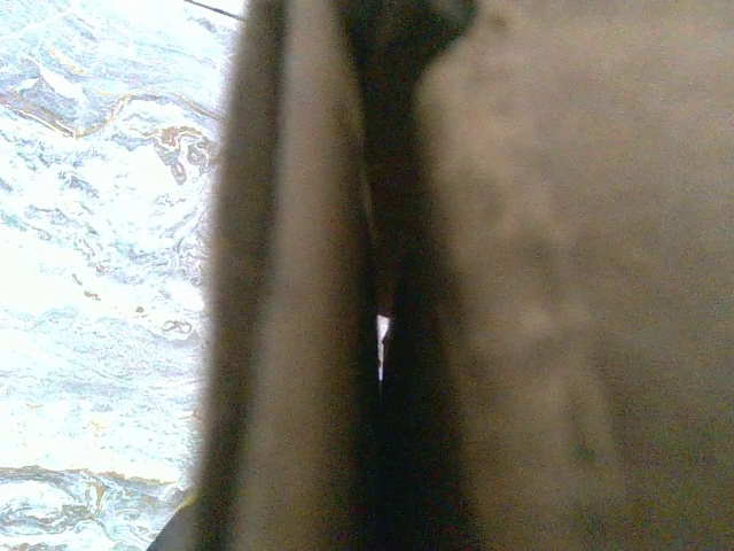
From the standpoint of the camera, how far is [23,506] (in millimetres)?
290

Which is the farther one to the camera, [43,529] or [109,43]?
[109,43]

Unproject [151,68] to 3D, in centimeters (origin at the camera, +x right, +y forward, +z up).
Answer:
(-17.9, 36.2, 16.9)

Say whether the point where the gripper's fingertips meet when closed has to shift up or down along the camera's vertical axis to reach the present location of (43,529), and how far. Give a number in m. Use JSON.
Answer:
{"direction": "down", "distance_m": 0.132}

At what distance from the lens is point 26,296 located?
11.99 inches

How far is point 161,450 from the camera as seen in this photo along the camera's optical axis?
0.331 meters

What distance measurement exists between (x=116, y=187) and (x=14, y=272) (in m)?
0.089

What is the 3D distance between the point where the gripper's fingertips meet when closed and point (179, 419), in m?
0.297

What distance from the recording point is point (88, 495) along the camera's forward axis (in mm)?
307

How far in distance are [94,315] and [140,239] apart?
0.210 feet

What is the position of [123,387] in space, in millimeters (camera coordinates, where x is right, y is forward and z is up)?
(-182, 325, -81)

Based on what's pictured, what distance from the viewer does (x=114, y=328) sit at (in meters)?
0.327

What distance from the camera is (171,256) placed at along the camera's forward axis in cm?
35.1

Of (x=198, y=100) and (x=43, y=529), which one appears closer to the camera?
(x=43, y=529)

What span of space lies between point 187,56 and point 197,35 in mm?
23

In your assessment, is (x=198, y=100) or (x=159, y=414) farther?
(x=198, y=100)

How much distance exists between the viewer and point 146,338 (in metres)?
0.336

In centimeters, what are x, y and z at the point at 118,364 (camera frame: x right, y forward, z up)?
(-18.5, 32.5, -6.4)

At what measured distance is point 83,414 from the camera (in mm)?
311

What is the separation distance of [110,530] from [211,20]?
41.2 cm

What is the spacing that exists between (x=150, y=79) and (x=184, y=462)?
0.302 meters

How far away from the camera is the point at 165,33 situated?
1.214ft

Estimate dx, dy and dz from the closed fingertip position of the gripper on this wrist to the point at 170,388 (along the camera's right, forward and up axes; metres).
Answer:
(-0.155, 0.246, -0.050)

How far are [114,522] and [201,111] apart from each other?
1.048 ft
